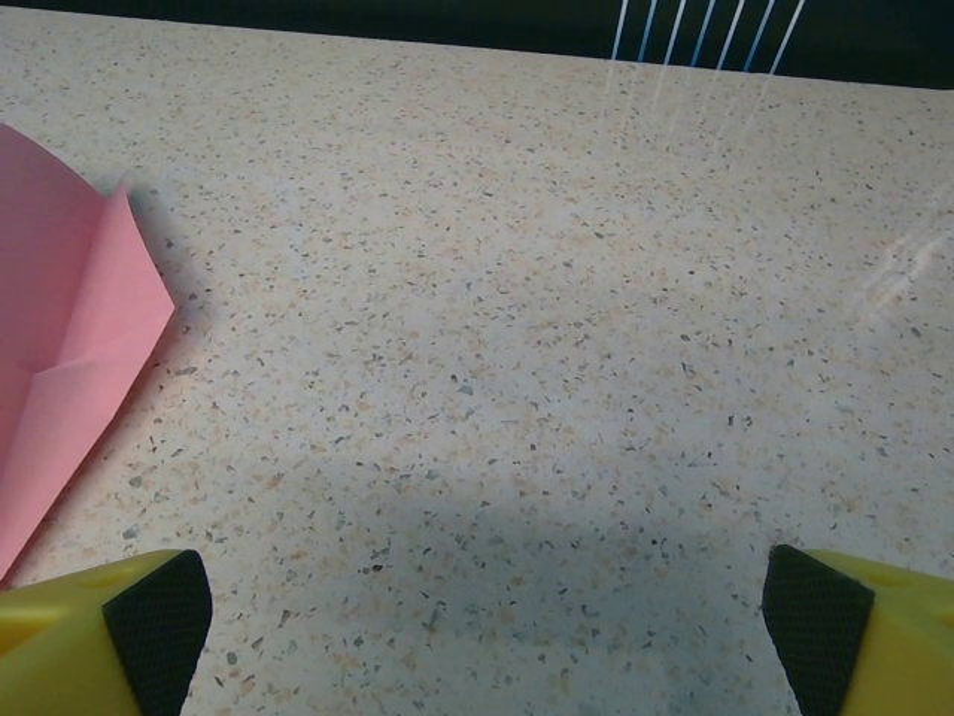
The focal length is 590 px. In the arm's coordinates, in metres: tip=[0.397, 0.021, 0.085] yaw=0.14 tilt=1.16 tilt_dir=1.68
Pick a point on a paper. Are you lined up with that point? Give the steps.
Paper: pixel (84, 299)
Going straight down, the gripper lands at: (470, 686)
Offset right in the picture ≈ -0.151 m
Offset up in the picture ≈ 0.130 m
Picture right, in the arm's axes = (cos(yaw), sin(yaw)) = (cos(0.14), sin(0.14)) = (0.990, 0.140)
Picture up, in the arm's axes = (-sin(yaw), cos(yaw)) = (-0.140, 0.990)
Move = offset right × picture right + offset up × picture up = -0.151 × (0.990, 0.140) + 0.130 × (-0.140, 0.990) = (-0.168, 0.108) m
New position = tip + move = (0.397, 0.021) + (-0.168, 0.108) = (0.229, 0.129) m
Length of the move = √((-0.168)² + 0.108²) = 0.200 m
Lined up (within 0.02 m)? 0.200 ≥ 0.02, so no
